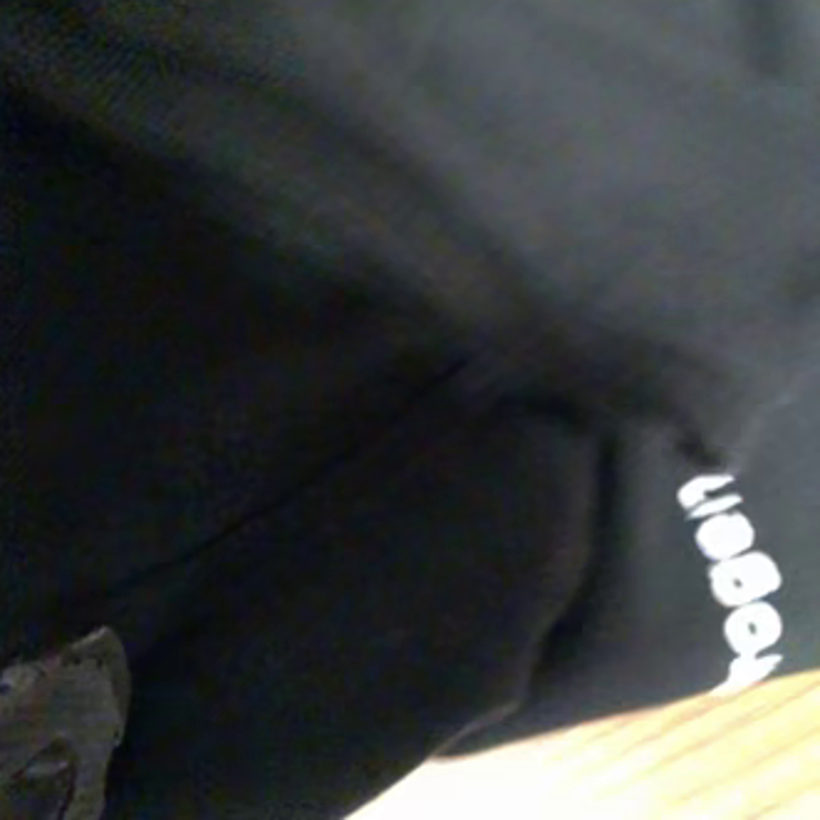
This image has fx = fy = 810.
> how far the T-shirt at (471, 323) from gripper fingers
[centimeters] Format: JSON
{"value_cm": 6.3}
